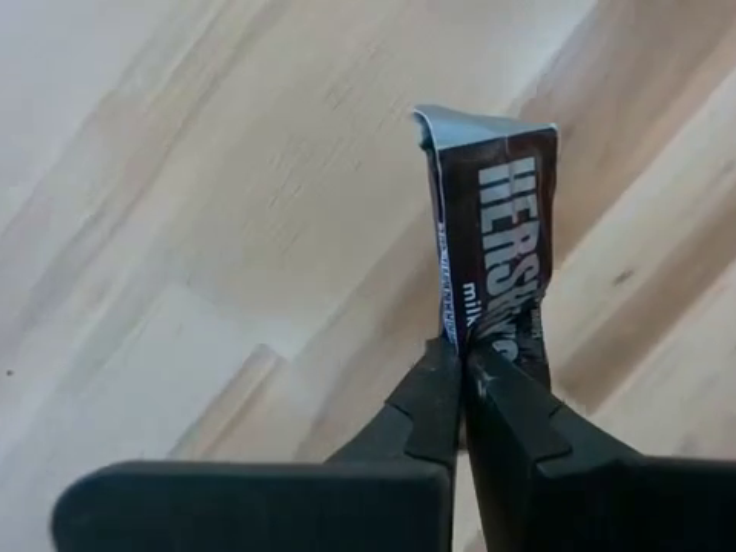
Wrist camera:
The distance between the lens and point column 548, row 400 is 7.4 centimetres.
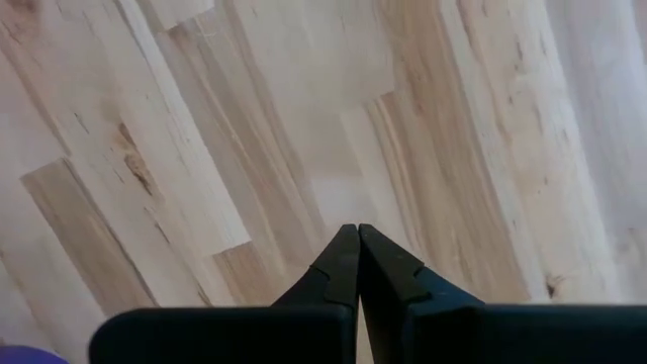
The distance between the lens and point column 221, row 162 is 21.7 centimetres.
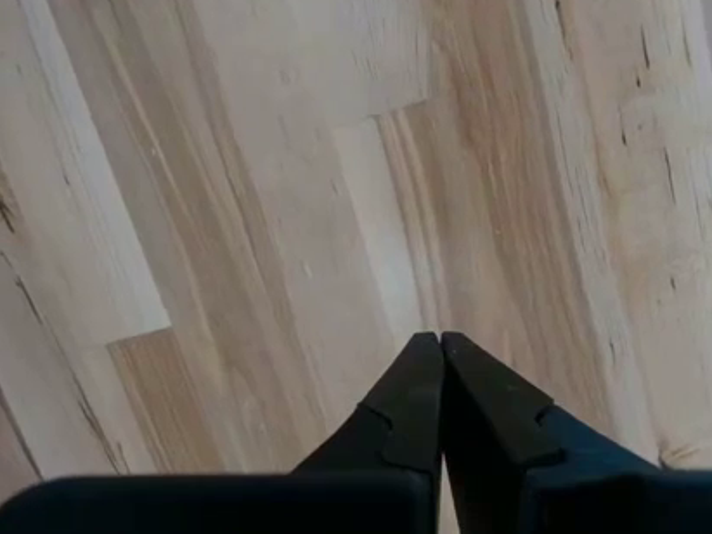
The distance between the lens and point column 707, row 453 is 21.6 centimetres.
